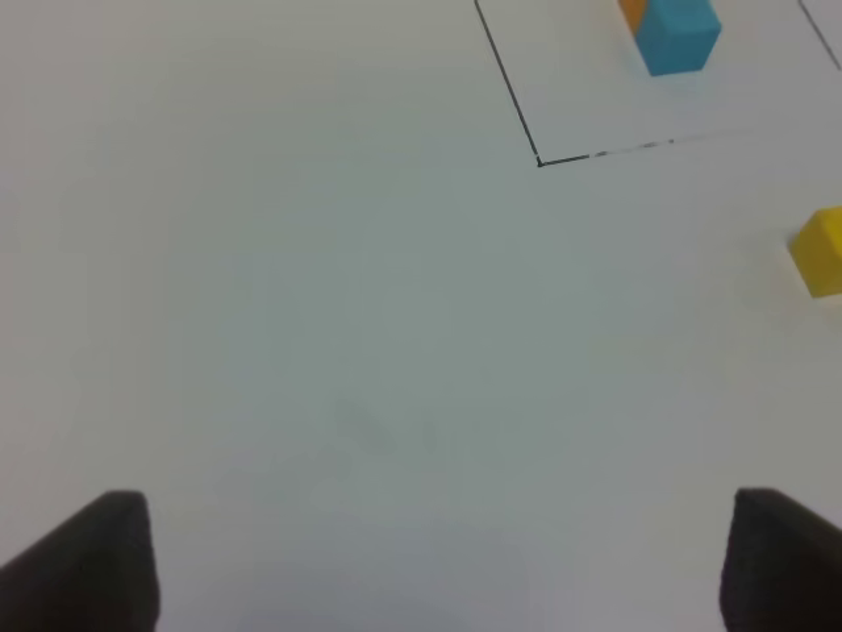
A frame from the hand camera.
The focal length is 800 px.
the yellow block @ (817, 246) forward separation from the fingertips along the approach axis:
34.2 cm
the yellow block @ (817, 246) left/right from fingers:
Right by 22.4 cm
